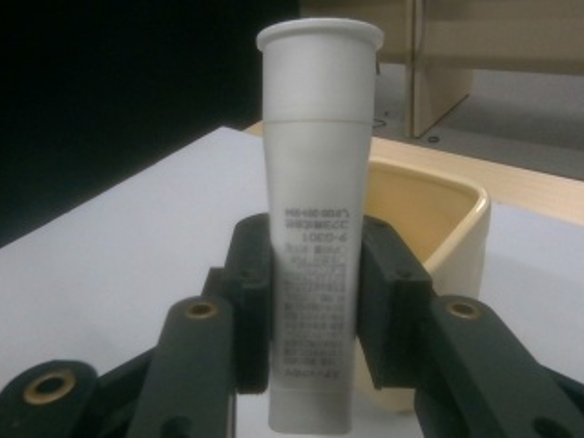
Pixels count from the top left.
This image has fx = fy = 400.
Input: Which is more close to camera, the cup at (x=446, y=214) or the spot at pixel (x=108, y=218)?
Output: The cup at (x=446, y=214)
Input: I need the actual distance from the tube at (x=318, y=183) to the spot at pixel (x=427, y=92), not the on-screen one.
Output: About 187.7 centimeters
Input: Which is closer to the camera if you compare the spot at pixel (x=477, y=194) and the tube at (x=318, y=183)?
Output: The tube at (x=318, y=183)
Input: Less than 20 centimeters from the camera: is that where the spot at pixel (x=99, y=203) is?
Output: No
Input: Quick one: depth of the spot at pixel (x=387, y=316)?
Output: About 7.3 centimeters
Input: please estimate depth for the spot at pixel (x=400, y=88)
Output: About 233.8 centimeters
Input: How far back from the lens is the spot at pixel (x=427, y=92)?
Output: About 177.2 centimeters
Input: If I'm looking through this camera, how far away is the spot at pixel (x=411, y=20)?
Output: About 147.7 centimeters
